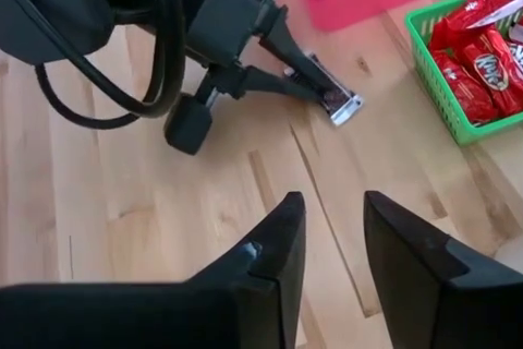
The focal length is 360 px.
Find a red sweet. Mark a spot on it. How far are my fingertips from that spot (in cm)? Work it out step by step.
Where the fingertips would meet: at (343, 211), depth ≈ 10.9 cm
Red sweet: at (483, 53), depth ≈ 27.4 cm
Forward = object depth − fingertip depth = 27.4 − 10.9 = 16.5 cm
Right of the fingertips ≈ 12.5 cm
Down from the fingertips ≈ -9.3 cm
Straight-line distance = √(forward² + right² + down²) = √(16.5² + 12.5² + (-9.3)²) = 22.7 cm
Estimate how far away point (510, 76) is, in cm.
25.9
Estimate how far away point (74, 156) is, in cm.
33.0
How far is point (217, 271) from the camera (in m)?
0.06
